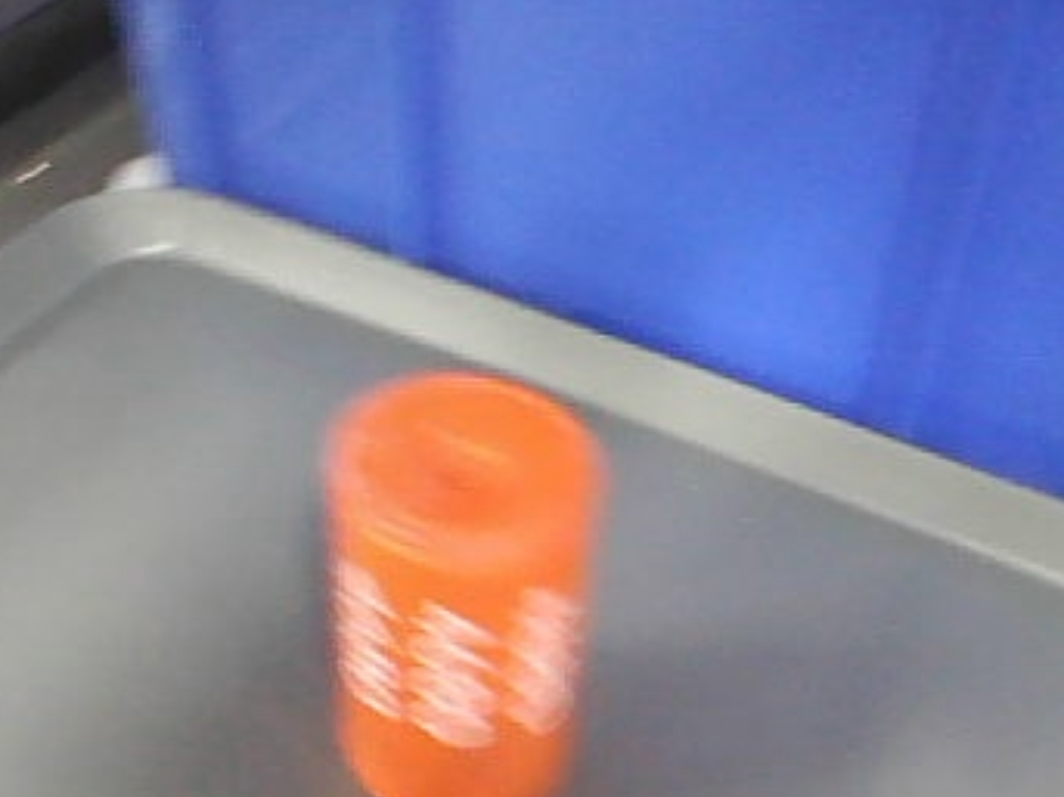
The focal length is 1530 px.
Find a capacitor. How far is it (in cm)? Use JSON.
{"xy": [463, 603], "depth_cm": 25.3}
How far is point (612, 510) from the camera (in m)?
0.375
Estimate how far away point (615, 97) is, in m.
0.346
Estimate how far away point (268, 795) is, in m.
0.307
